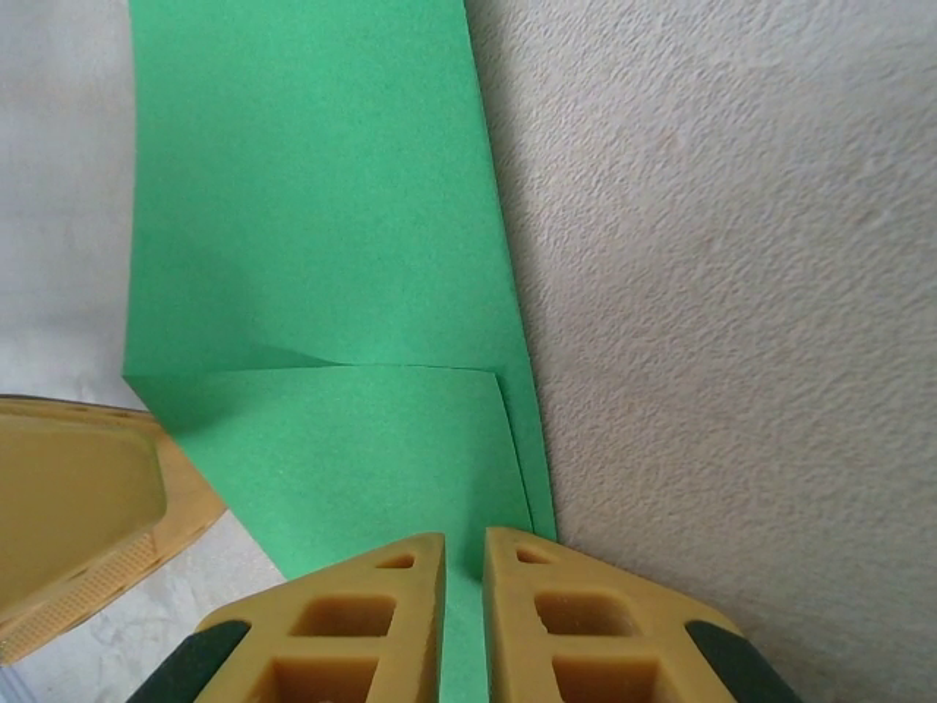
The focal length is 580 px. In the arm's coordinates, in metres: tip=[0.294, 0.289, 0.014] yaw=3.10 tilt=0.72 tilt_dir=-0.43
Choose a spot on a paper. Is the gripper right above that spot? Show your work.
Paper: at (322, 220)
Going straight down, the gripper lands at: (469, 556)
Gap right in the image ≈ -0.028 m
Gap up in the image ≈ 0.053 m
Image right, in the arm's axes = (cos(yaw), sin(yaw)) = (cos(3.10), sin(3.10)) = (-0.999, 0.042)
Image up, in the arm's axes = (-sin(yaw), cos(yaw)) = (-0.042, -0.999)
Move = gap right × image right + gap up × image up = -0.028 × (-0.999, 0.042) + 0.053 × (-0.042, -0.999) = (0.026, -0.054) m
Target = tip + move = (0.294, 0.289) + (0.026, -0.054) = (0.320, 0.235) m
Length of the move = √(0.026² + (-0.054)²) = 0.060 m
Lined up (within 0.02 m)? 0.060 ≥ 0.02, so no
